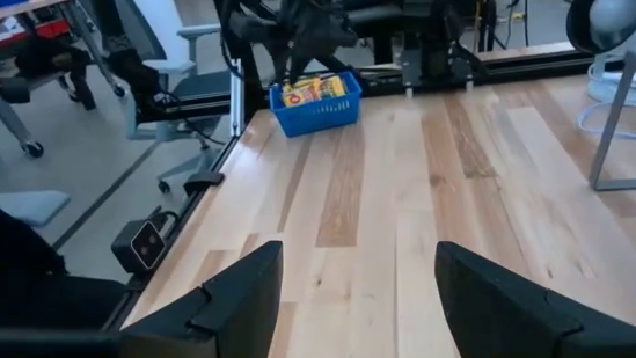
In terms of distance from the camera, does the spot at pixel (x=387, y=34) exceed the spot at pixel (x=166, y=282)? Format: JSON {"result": true}
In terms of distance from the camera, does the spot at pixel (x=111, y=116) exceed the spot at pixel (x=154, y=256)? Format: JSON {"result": true}
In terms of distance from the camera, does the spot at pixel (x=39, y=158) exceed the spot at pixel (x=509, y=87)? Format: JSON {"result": true}
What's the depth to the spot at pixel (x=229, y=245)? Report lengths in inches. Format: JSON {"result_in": 17.8}
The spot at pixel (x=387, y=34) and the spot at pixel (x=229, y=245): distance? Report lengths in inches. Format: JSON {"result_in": 33.4}
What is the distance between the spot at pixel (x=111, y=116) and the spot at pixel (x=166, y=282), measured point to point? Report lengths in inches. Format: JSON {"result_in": 139.5}
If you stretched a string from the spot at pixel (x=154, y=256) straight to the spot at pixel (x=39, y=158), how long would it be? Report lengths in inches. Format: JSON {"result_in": 126.3}
